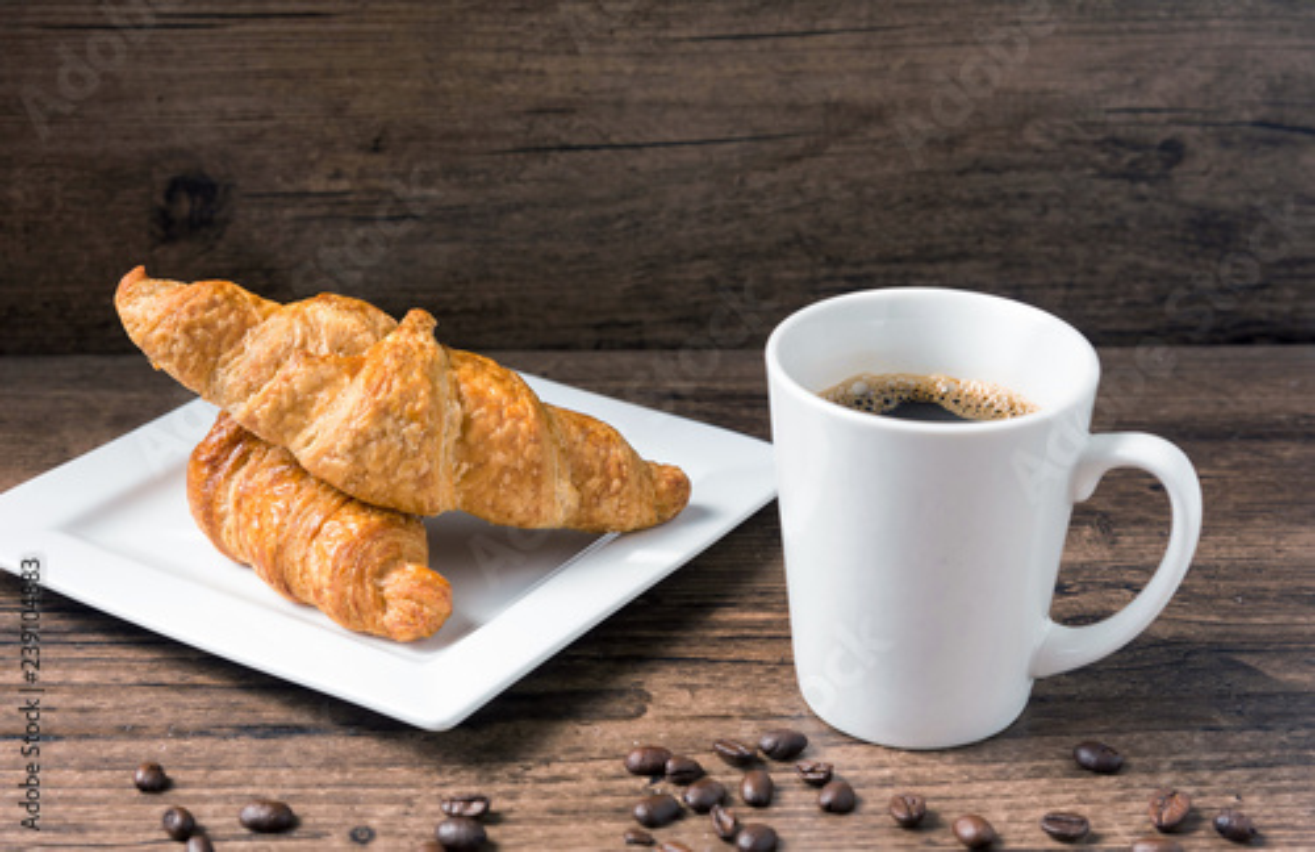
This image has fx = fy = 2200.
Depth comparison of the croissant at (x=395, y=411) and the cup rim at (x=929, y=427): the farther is the croissant.
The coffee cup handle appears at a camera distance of 558 mm.
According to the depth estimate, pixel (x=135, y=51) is 789 mm from the camera.
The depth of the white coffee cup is 535 mm.
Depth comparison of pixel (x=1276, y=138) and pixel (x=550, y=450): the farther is pixel (x=1276, y=138).
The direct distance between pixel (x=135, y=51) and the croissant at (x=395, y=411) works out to 252 mm.
